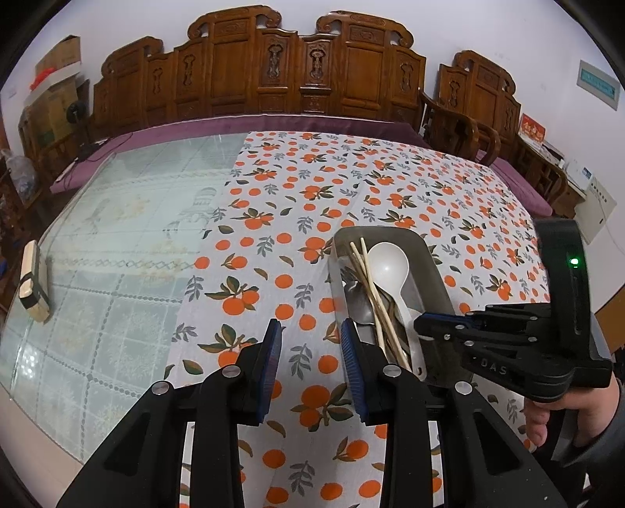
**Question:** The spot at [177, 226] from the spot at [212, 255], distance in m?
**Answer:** 0.107 m.

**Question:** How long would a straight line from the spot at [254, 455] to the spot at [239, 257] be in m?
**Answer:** 0.245 m.

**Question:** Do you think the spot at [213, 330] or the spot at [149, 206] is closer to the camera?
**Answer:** The spot at [213, 330].

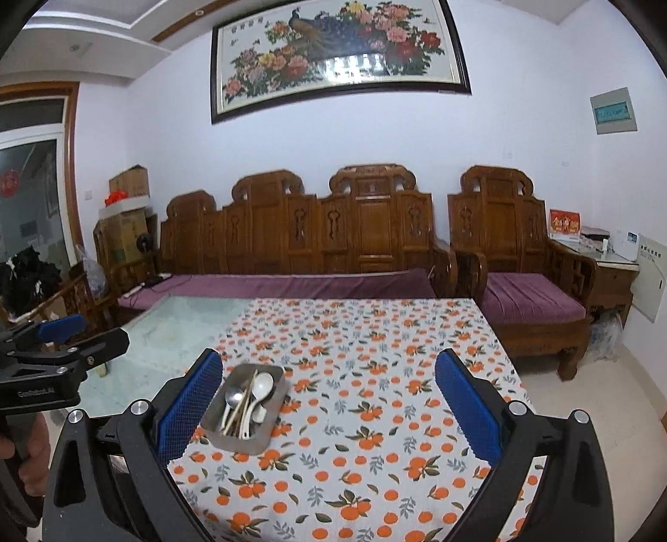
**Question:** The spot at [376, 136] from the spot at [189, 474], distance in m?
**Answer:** 1.737 m.

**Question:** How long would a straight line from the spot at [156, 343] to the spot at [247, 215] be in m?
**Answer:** 1.183 m.

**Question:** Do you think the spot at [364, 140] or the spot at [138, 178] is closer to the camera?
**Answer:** The spot at [364, 140].

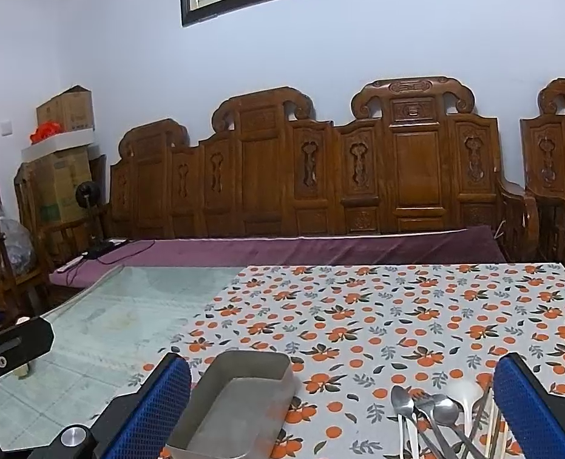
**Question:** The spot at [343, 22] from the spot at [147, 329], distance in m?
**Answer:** 1.460 m.

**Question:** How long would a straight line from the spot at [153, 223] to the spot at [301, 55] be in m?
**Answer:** 1.182 m.

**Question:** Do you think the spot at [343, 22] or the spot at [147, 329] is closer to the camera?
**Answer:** The spot at [147, 329].

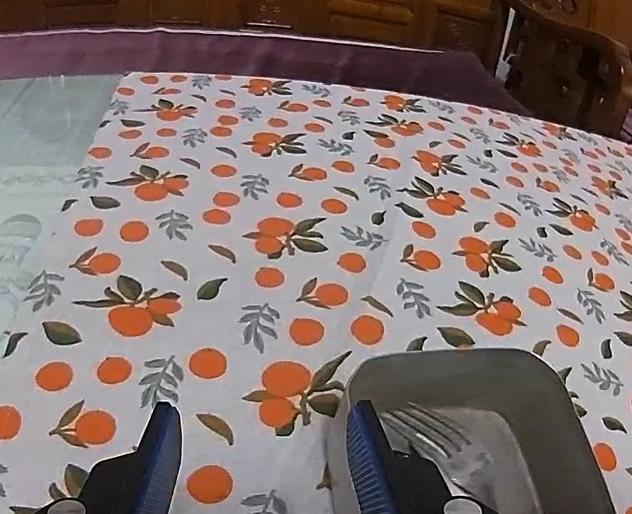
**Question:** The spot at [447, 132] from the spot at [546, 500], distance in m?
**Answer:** 0.436 m.

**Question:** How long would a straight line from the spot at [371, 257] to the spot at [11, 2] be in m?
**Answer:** 1.211 m.

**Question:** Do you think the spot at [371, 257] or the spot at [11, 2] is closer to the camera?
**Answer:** The spot at [371, 257].

